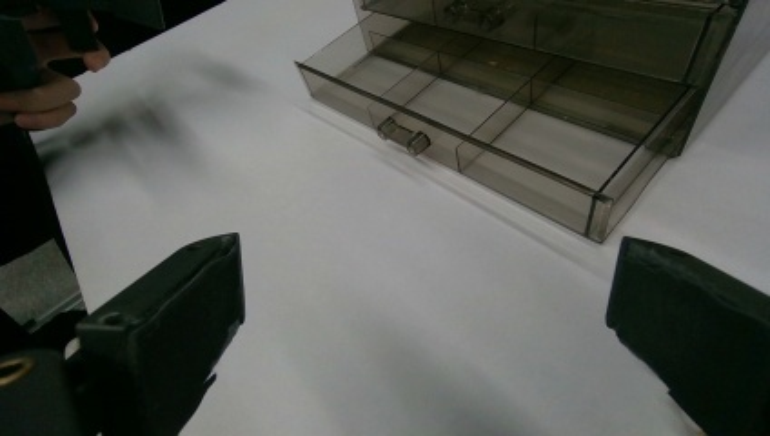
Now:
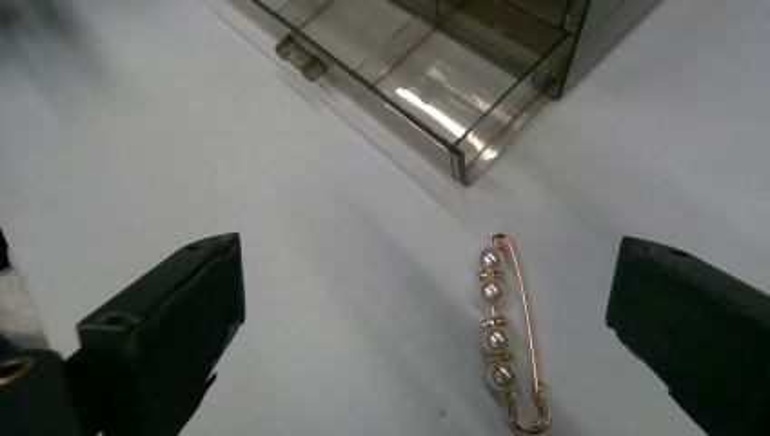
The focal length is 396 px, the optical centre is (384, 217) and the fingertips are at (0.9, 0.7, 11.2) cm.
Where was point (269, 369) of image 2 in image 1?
out of view
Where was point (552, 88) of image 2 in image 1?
[668, 146]
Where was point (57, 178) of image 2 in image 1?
[148, 258]
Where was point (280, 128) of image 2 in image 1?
[383, 201]
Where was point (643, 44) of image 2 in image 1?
[751, 104]
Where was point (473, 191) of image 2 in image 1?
[608, 249]
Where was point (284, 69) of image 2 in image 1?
[381, 151]
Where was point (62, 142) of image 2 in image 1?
[156, 225]
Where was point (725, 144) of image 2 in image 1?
out of view
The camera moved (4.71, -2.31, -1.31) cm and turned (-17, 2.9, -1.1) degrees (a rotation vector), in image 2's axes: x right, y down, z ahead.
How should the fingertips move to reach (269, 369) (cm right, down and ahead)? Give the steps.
Same point in image 1: out of view, so can't triangulate
Estimated depth ≈ 16.9 cm
Right of the camera = (x - centre x) * depth / focal length = (269 - 384) * 16.9 / 396 = -4.9 cm
Down from the camera = (y - centre y) * depth / focal length = (369 - 217) * 16.9 / 396 = 6.5 cm
From the fingertips = (right, down, depth) - fingertips = (-4.9, 6.5, 16.9) - (0.9, 0.7, 11.2) = (-5.8, 5.8, 5.7) cm
Is that point where the fingertips would close? no
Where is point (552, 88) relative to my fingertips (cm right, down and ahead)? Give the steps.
Same point in image 1: (668, 146)
Lens distortion: small
Corrected for the turn = (668, 146) rotated by (17, -2.9, 1.1) degrees = (668, 25)
Shift in x = 668 - 552 = 116 px
Pixels from centre = 668 - 384 = 284 px
Depth = (focal length * move right - pixels from centre * move ahead) / shift = (396 * 4.71 - 284 * (-1.31)) / 116 = (1865.16 - (-372.04)) / 116 = 2237.2 / 116 = 19.3 cm
Right of the camera ≈ 8.3 cm
Down from the camera ≈ -6.4 cm
From the fingertips = (right, down, depth) - fingertips = (8.3, -6.4, 19.3) - (0.9, 0.7, 11.2) = (7.4, -7.1, 8.1) cm
Is that point where the fingertips would close? no
